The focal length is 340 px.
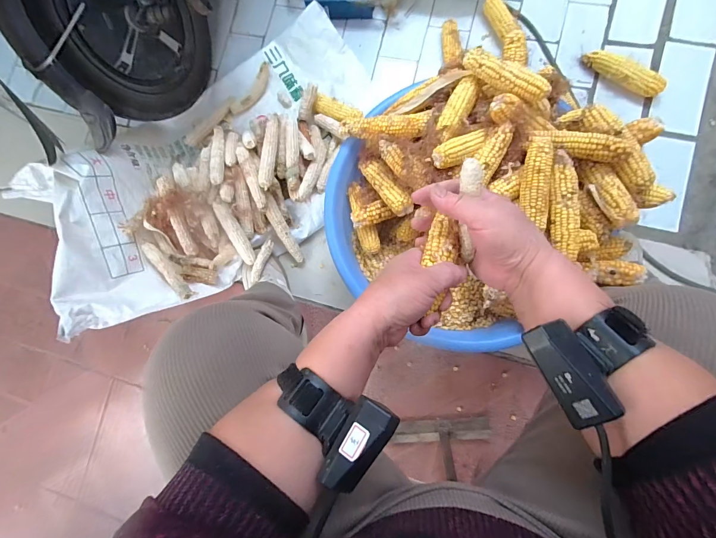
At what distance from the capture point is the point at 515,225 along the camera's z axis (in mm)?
283

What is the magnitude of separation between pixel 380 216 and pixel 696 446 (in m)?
0.475

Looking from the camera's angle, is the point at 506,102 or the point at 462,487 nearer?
the point at 462,487

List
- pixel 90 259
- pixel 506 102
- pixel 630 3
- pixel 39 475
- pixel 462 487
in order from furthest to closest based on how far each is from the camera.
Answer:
1. pixel 39 475
2. pixel 630 3
3. pixel 90 259
4. pixel 506 102
5. pixel 462 487

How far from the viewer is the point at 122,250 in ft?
2.337

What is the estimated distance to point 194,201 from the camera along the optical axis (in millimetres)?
667

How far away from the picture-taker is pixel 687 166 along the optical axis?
0.698 meters

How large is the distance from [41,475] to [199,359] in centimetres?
86.8

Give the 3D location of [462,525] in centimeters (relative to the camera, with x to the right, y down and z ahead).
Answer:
(8.4, 20.7, 27.2)

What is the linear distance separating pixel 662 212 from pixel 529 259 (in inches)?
26.03

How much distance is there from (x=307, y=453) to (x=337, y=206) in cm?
45.4

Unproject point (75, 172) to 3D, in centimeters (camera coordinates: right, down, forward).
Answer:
(-55.6, -19.0, 66.3)

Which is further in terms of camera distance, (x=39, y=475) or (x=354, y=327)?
(x=39, y=475)

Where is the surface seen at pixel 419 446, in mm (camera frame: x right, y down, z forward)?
(129, 370, 705)

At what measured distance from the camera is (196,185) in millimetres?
692

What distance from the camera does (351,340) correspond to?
0.935 ft

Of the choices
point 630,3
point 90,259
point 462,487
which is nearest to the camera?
point 462,487

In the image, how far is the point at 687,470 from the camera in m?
0.203

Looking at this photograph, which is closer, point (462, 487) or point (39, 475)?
point (462, 487)

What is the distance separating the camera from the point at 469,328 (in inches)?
23.58

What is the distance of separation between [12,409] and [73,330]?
0.475 m

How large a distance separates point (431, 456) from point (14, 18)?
105.9 centimetres

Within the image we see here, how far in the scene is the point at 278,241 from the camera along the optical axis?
2.567 ft
